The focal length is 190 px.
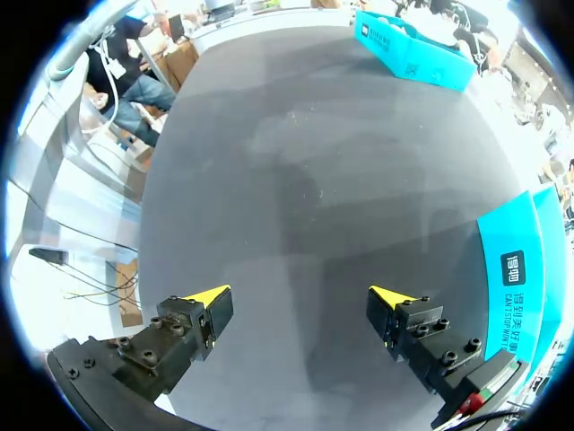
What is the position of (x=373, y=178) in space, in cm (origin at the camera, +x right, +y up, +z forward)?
(11.4, 6.6, 27.2)

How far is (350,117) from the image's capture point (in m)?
0.311

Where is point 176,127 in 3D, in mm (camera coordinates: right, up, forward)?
(-306, 232, 350)

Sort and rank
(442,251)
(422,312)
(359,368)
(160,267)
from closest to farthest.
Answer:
(422,312) → (359,368) → (442,251) → (160,267)

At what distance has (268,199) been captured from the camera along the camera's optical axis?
27.3 centimetres

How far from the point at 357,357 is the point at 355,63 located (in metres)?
0.663

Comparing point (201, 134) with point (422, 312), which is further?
point (201, 134)

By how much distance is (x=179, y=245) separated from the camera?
264 mm

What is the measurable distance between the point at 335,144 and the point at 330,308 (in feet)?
0.828

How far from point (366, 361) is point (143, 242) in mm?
433

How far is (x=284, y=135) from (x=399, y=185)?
0.691 ft

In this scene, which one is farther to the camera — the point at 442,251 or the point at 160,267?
the point at 160,267

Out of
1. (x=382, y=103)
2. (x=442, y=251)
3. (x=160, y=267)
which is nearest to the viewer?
(x=442, y=251)

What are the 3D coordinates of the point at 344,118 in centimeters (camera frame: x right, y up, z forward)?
(8.4, 19.1, 31.0)

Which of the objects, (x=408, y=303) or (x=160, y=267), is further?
(x=160, y=267)

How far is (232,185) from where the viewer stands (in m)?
0.285

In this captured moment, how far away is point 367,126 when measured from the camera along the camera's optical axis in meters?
0.303

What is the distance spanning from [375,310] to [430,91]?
1.904ft

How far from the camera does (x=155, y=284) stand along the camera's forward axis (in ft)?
0.812

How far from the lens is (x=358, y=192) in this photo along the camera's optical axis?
10.49 inches

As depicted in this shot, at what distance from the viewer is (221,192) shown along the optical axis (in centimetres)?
28.3

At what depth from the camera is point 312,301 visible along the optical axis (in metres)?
0.230

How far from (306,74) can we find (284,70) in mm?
64
